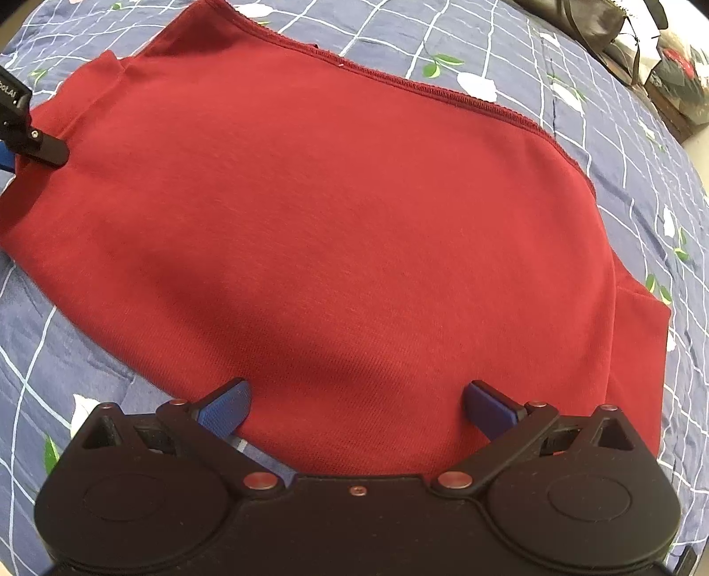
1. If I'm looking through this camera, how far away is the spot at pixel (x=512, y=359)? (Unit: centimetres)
16.1
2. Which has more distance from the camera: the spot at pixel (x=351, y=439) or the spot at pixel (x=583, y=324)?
spot at pixel (x=583, y=324)
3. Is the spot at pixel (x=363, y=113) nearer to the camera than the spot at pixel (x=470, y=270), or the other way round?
spot at pixel (x=470, y=270)
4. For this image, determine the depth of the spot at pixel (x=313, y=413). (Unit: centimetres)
13.8
